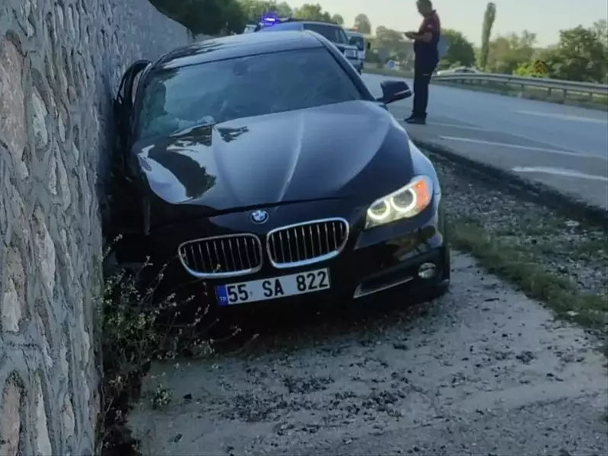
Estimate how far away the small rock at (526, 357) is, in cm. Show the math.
Edges: (520, 361), (531, 351)
Physical size: about 7.3 cm
Size in pixels = sqrt((531 - 520)^2 + (361 - 351)^2) = 15 px
Focal length: about 870 px
Distance = focal length * physical size / size in pixels = 870 * 7.3 / 15 = 423.4 cm
